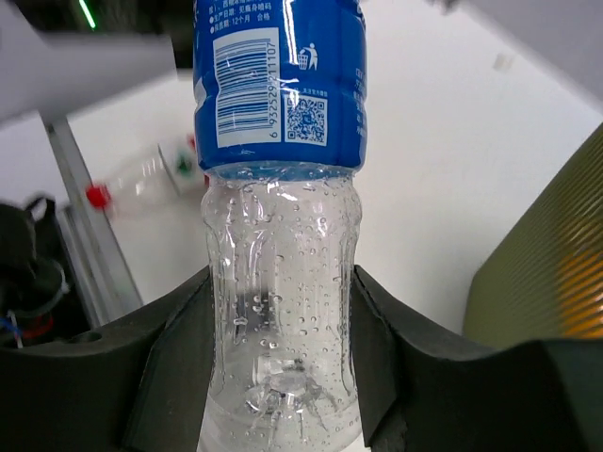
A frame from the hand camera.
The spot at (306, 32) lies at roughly 108 mm from the camera.
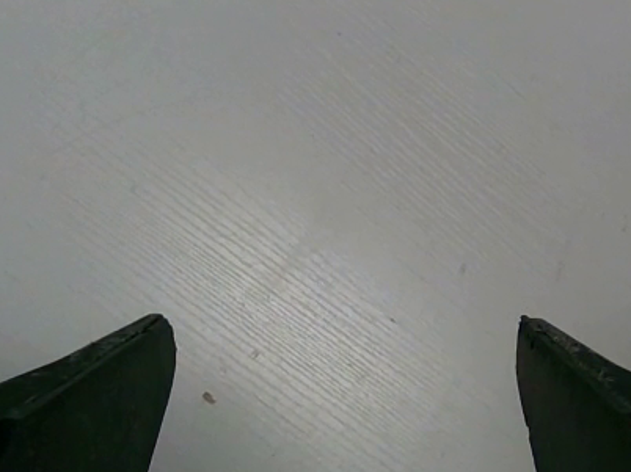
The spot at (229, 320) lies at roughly 302 mm from the camera.
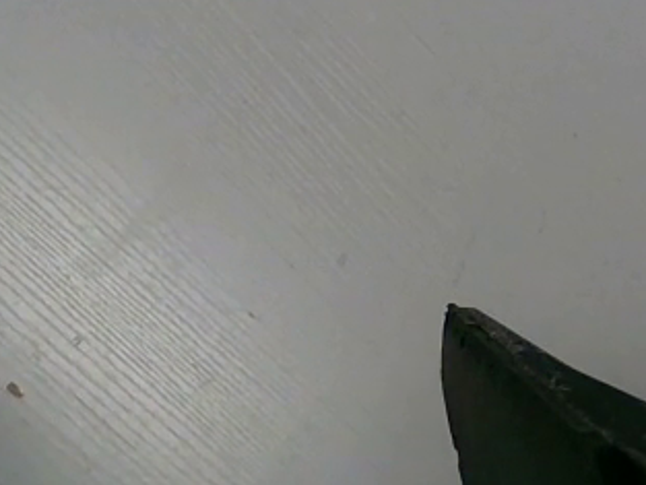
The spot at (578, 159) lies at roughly 450 mm from the camera.
